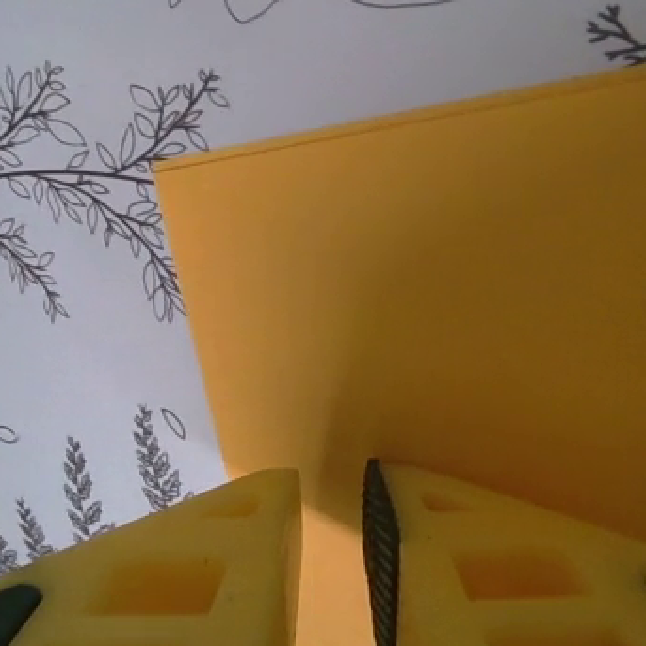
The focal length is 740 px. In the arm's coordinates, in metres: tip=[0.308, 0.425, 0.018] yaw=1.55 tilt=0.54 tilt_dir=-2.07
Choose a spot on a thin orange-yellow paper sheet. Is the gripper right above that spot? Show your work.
Thin orange-yellow paper sheet: at (624, 298)
Where the gripper would land: (348, 489)
Error right in the image ≈ 0.031 m
Error up in the image ≈ 0.030 m
Image right, in the arm's axes = (cos(yaw), sin(yaw)) = (cos(1.55), sin(1.55)) = (0.021, 1.000)
Image up, in the arm's axes = (-sin(yaw), cos(yaw)) = (-1.000, 0.021)
Move = error right · image right + error up · image up = 0.031 · (0.021, 1.000) + 0.030 · (-1.000, 0.021) = (-0.029, 0.032) m
Target = tip + move = (0.308, 0.425) + (-0.029, 0.032) = (0.279, 0.457) m
Distance to move = √((-0.029)² + 0.032²) = 0.043 m
Lined up (within 0.02 m)? 0.043 ≥ 0.02, so no
